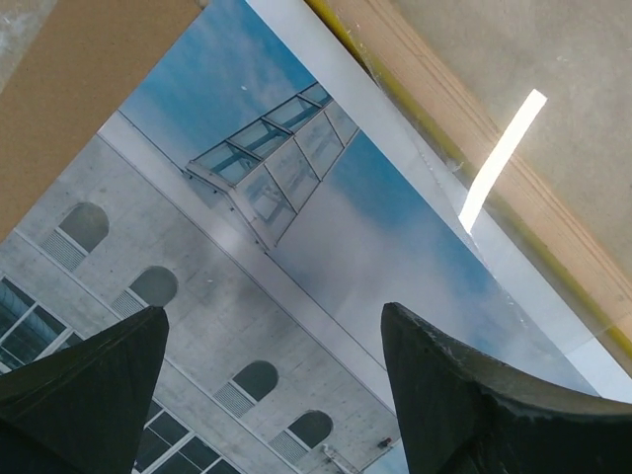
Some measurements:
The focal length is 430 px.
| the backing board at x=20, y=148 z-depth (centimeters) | 15.9 |
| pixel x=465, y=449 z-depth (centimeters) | 8.1 |
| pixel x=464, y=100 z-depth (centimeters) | 15.6 |
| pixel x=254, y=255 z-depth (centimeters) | 17.2 |
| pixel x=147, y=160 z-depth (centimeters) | 16.1 |
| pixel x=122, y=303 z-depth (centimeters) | 17.5 |
